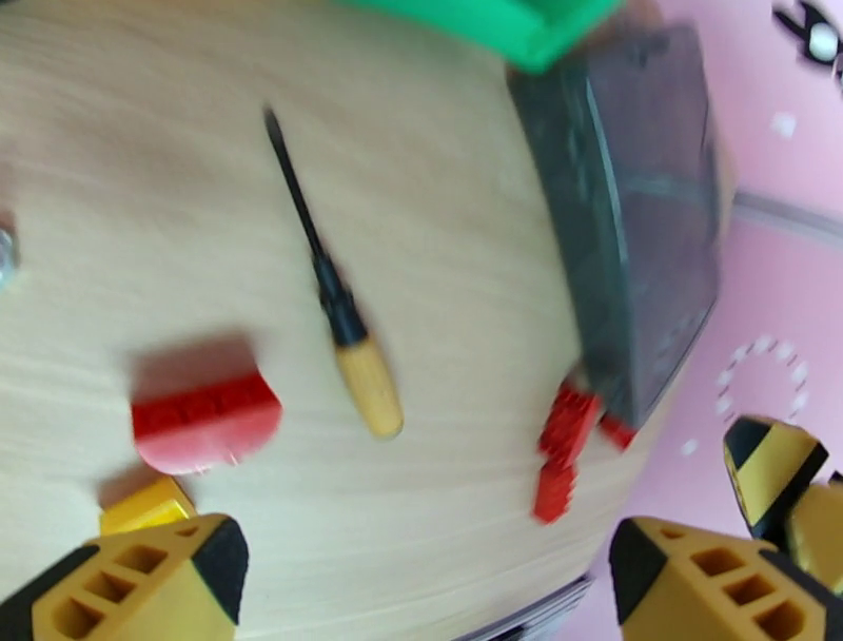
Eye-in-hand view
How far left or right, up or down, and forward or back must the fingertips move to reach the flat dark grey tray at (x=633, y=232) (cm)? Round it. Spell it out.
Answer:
right by twelve centimetres / up by three centimetres / forward by seventeen centimetres
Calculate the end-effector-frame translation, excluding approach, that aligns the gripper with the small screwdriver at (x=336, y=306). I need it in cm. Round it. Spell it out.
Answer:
left by four centimetres / up by one centimetre
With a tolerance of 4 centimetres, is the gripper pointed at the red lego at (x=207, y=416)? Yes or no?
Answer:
no
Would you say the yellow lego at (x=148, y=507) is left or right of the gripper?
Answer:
left
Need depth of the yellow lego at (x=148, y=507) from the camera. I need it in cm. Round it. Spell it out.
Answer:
fifteen centimetres
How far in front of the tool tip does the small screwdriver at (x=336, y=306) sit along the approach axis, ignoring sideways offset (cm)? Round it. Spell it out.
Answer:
eleven centimetres
